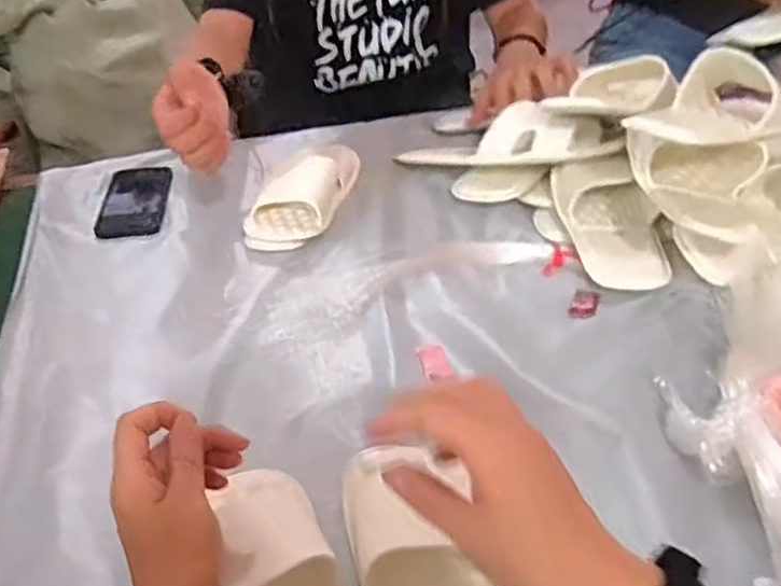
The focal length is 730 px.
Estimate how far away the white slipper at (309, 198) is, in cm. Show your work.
Edge pixels: (335, 144), (266, 252)
Real size across the line of sight ≈ 15.0 cm
Apparent size = sqrt((335 - 266)^2 + (252 - 144)^2) = 128 px
Depth = focal length * real size / apparent size = 730 * 15.0 / 128 = 85.5 cm
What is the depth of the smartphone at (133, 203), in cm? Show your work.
Edge pixels: (96, 237), (171, 169)
Real size across the line of sight ≈ 12.8 cm
Apparent size = sqrt((171 - 96)^2 + (237 - 169)^2) = 101 px
Depth = focal length * real size / apparent size = 730 * 12.8 / 101 = 92.5 cm
